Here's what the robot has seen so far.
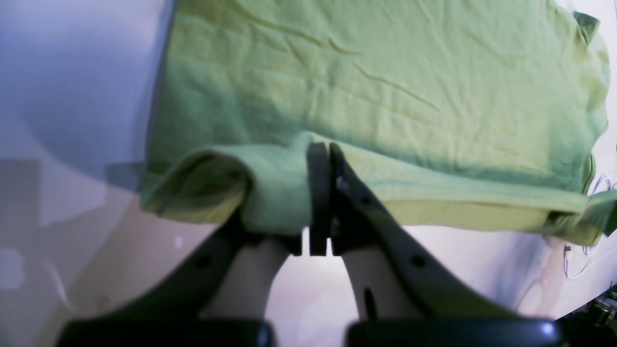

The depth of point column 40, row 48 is 4.3 inches.
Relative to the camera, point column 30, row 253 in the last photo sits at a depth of 4.7 inches.
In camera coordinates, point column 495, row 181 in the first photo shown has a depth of 10.6 inches.
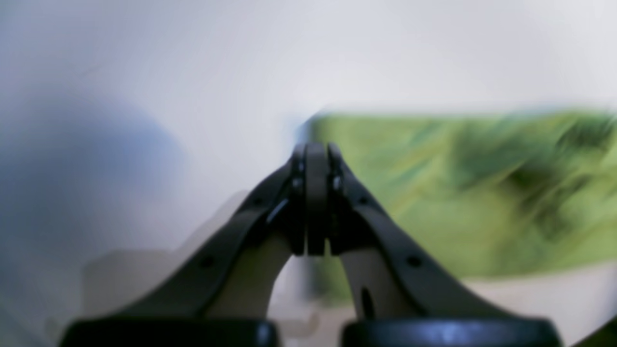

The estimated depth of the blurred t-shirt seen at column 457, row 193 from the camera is 8.8 inches.
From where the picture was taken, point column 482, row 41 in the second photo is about 9.1 inches away.
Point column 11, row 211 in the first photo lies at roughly 4.5 inches from the camera.
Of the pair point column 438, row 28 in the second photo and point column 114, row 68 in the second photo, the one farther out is point column 438, row 28 in the second photo.
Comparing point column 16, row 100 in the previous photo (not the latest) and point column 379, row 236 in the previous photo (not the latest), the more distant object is point column 16, row 100 in the previous photo (not the latest).
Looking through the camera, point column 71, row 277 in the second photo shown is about 6.4 inches away.
